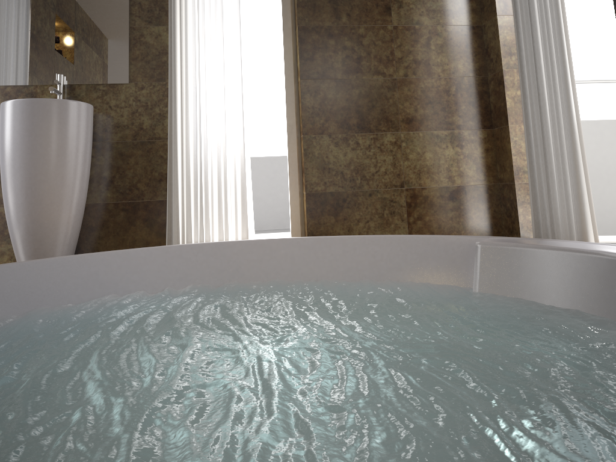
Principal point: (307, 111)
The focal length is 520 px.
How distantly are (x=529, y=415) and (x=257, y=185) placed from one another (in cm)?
514

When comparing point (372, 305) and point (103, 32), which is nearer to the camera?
point (372, 305)

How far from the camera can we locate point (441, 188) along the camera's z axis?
10.9 ft

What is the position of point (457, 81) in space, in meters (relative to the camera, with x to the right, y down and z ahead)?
(0.99, -0.20, 3.45)

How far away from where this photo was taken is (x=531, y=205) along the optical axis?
2897 millimetres

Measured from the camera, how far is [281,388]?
2.49 feet

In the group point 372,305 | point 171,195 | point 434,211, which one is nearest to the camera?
point 372,305

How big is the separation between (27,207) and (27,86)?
2.73 ft

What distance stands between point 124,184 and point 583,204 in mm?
2472

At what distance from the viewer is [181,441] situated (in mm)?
621

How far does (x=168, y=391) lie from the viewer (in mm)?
767

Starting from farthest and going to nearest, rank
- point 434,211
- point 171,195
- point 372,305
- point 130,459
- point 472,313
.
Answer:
point 434,211 > point 171,195 > point 372,305 > point 472,313 > point 130,459

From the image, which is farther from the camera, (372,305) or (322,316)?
(372,305)

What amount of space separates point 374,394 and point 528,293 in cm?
72

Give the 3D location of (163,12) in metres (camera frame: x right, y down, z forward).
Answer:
(-0.90, -0.62, 3.26)

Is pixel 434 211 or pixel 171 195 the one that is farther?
pixel 434 211

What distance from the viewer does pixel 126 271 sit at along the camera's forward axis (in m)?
1.62

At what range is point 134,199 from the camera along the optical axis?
10.1 ft

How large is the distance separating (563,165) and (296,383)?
2.26m

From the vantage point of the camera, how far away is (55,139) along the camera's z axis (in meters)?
2.66

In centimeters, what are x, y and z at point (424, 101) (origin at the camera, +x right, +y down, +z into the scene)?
(76, -7, 340)

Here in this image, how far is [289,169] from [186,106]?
0.76m

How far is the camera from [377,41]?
3423mm
